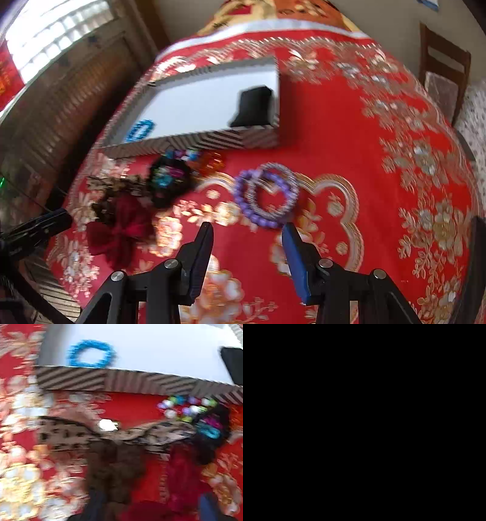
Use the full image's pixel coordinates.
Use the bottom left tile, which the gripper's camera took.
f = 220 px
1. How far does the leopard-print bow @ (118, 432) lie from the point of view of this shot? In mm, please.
approximately 214mm
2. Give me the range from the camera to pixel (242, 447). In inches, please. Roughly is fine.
approximately 10in
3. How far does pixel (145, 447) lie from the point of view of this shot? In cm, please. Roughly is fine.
approximately 21cm
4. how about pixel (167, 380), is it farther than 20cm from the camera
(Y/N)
Y
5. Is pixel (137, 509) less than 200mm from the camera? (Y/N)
Y
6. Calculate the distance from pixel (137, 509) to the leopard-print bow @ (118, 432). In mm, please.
approximately 85mm
